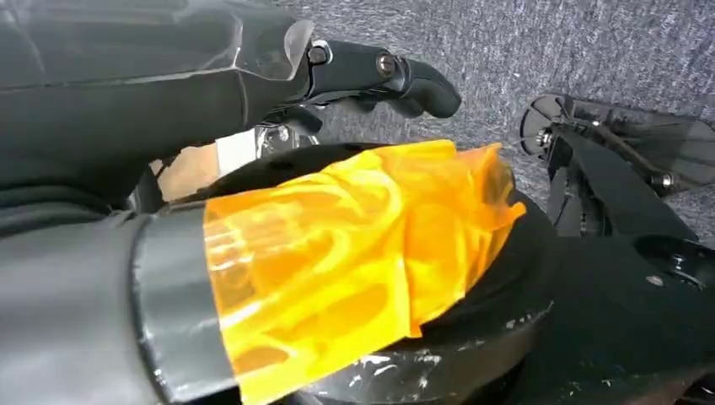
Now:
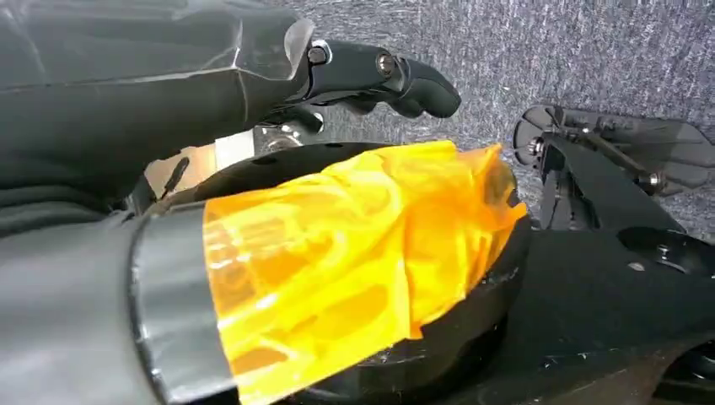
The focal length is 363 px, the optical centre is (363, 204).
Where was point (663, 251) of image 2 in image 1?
[678, 260]
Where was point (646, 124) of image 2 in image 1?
[658, 119]
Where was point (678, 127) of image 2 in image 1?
[690, 124]
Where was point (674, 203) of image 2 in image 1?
[678, 200]
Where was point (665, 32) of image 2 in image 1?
[687, 23]
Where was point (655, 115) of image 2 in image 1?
[668, 110]
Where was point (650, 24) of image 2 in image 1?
[672, 14]
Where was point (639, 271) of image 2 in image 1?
[658, 286]
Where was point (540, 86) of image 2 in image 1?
[552, 74]
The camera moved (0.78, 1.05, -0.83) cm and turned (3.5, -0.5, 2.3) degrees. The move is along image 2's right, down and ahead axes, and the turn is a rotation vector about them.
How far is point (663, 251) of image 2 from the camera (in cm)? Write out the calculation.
Match in image 1: (678, 260)
Lens distortion: small
Corrected for the turn = (678, 260) rotated by (-3.5, 0.5, -2.3) degrees = (689, 270)
Disparity in x = 689 - 663 = 26 px
Pixels from centre = 689 - 363 = 326 px
Depth = (focal length × move right - pixels from centre × move ahead) / disparity = (363 × 0.78 - 326 × (-0.83)) / 26 = (283.14 - (-270.58)) / 26 = 553.72 / 26 = 21.3 cm
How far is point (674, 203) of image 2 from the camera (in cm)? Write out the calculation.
Match in image 1: (678, 200)
Lens distortion: small
Corrected for the turn = (678, 200) rotated by (-3.5, 0.5, -2.3) degrees = (684, 209)
Disparity in x = 684 - 674 = 10 px
Pixels from centre = 684 - 363 = 321 px
Depth = (focal length × move right - pixels from centre × move ahead) / disparity = (363 × 0.78 - 321 × (-0.83)) / 10 = (283.14 - (-266.43)) / 10 = 549.57 / 10 = 55.0 cm
